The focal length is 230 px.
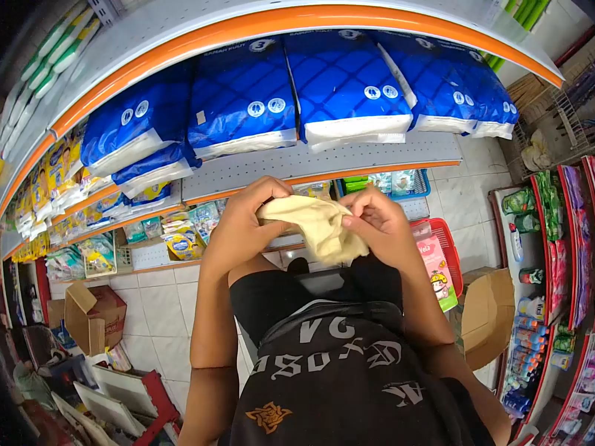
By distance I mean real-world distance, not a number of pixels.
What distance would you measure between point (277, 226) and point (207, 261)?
0.099 meters

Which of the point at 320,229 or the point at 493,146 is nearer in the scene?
the point at 320,229

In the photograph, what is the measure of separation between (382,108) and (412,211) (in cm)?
73.2

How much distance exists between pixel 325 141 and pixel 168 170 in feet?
0.802

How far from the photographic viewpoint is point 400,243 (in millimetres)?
268

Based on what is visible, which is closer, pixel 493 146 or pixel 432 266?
pixel 432 266

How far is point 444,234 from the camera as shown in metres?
0.867

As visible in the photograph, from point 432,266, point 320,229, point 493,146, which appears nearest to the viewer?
point 320,229

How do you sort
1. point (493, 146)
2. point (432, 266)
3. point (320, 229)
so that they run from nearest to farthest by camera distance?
point (320, 229) → point (432, 266) → point (493, 146)

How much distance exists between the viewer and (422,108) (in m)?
0.268

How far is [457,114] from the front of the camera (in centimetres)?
28.4

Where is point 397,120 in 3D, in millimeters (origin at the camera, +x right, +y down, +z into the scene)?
(139, -147, 277)

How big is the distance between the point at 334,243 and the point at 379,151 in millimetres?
440

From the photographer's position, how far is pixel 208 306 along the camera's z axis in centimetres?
28.5

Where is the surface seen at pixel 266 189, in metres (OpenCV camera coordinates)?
(-0.036, -0.038, 0.263)

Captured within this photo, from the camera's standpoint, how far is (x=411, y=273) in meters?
0.281

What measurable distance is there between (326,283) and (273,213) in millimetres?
400

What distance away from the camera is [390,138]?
1.022 ft

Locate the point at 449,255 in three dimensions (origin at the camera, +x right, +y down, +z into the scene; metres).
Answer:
(0.703, 0.153, 0.880)

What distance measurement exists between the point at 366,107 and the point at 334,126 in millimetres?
57

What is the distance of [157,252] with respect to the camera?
91.9 cm

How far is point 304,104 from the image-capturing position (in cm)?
27.7
